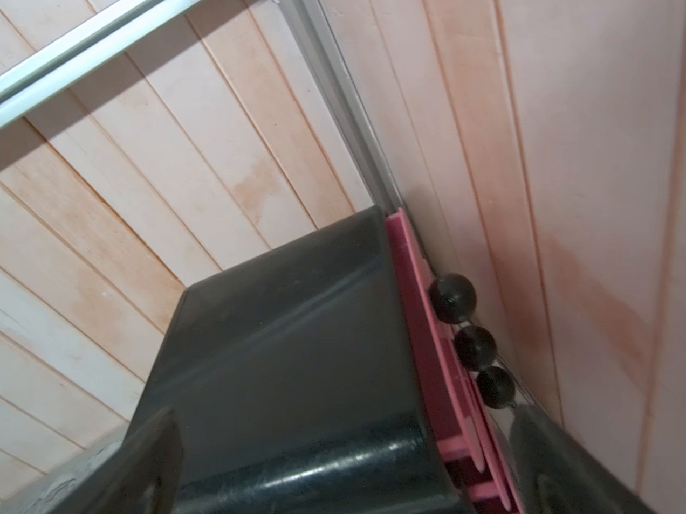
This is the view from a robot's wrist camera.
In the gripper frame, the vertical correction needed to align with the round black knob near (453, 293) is 0.052 m down.
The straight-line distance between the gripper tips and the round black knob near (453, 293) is 0.149 m.
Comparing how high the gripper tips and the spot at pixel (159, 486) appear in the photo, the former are higher.
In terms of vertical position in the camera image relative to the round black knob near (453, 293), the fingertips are further down.
